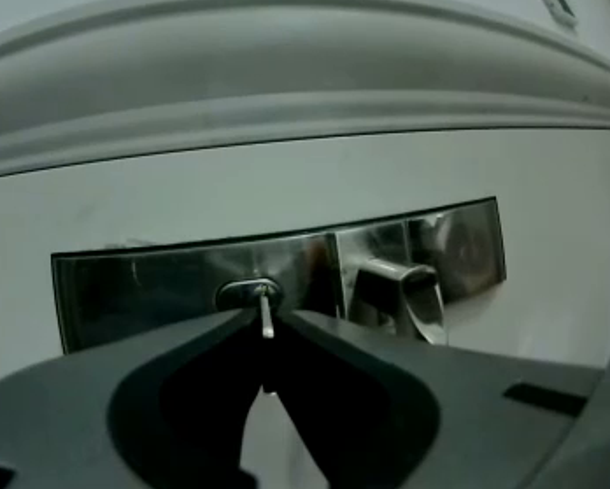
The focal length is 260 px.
Question: The lock plate at (169,286) — depth (cm)? Number only.
Answer: 14.5

Question: Distance of pixel (202,246) from camera < 8 cm? (yes/no)
Answer: No

Question: From where the camera sits, does pixel (398,237) lie nearer than pixel (204,107)? (yes/no)
Answer: No

Question: Compared with pixel (426,102), is pixel (116,323) farther from the camera? (yes/no)
Answer: No

